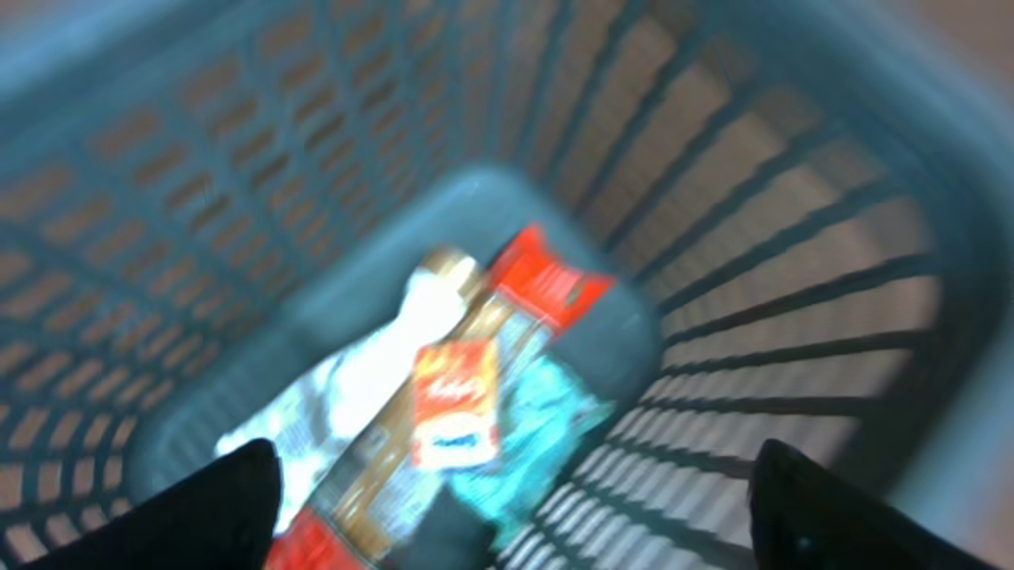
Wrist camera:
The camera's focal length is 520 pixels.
direction to move the orange packet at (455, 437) to reach the basket at (255, 144), left or right: left
Considering only the image's vertical axis, the way the orange packet lies from the basket at (255, 144) is down.
